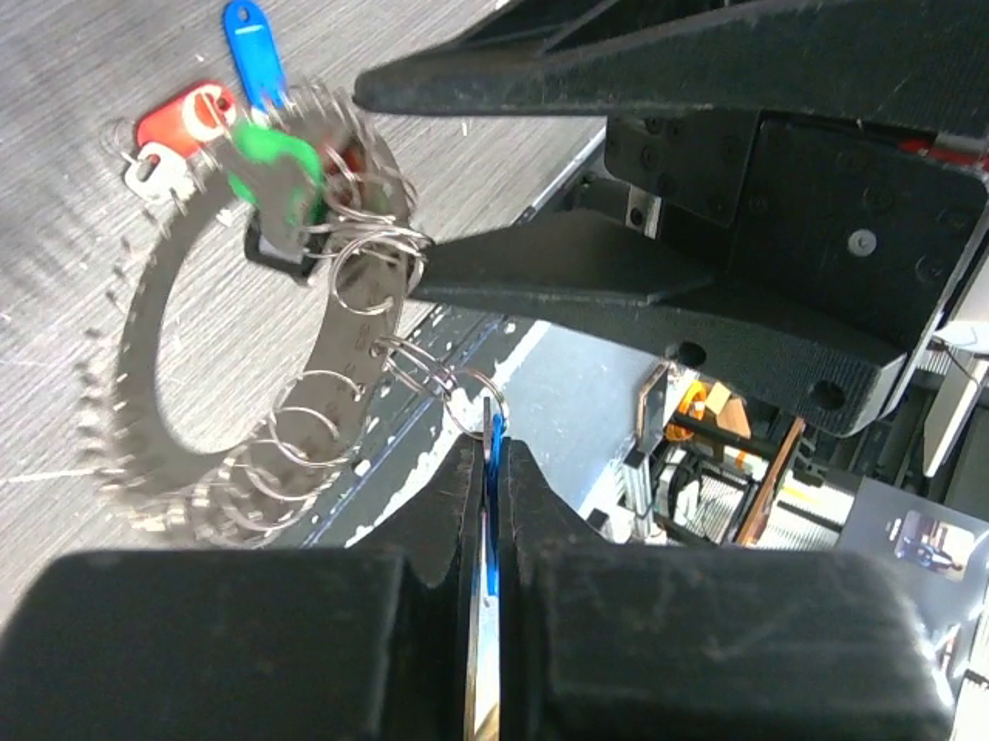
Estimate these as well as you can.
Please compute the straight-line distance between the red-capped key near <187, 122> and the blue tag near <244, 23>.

Around 53 mm.

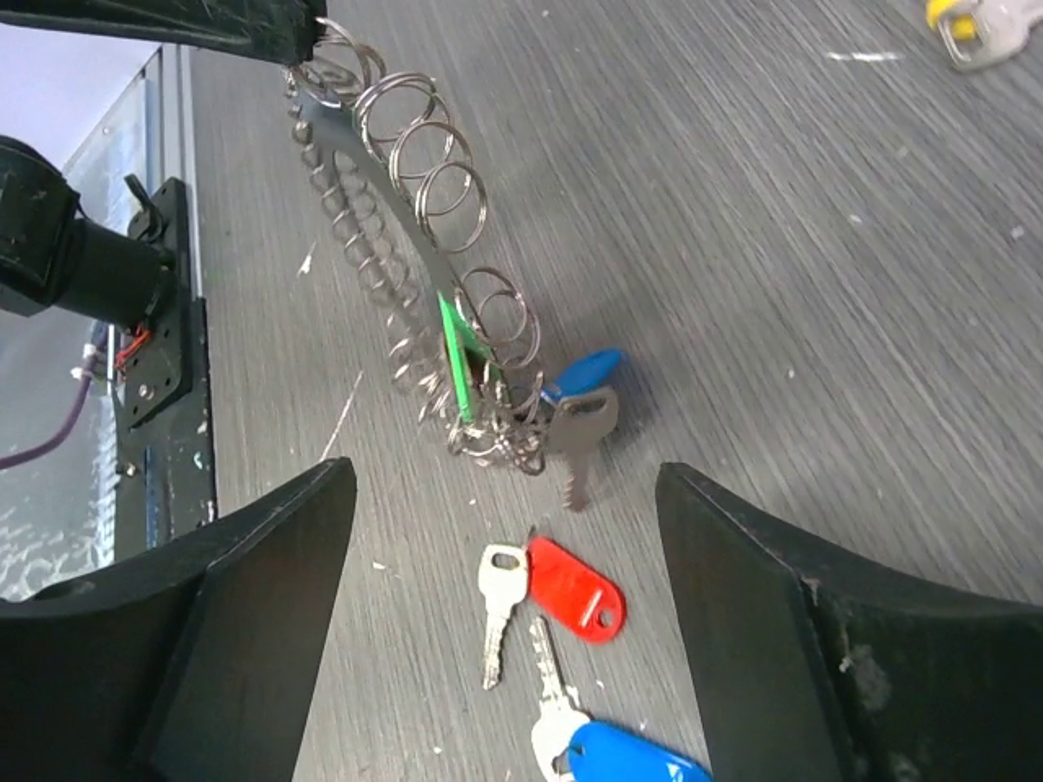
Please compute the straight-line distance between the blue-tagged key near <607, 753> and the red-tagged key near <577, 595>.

Around 49 mm.

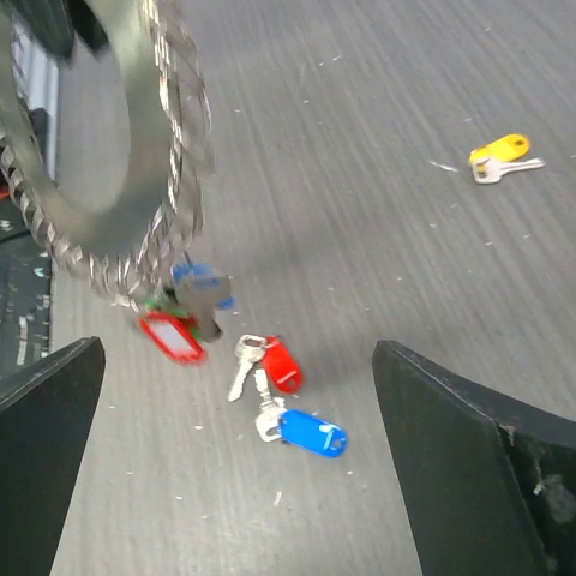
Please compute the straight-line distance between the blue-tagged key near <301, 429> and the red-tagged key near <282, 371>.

Around 45 mm.

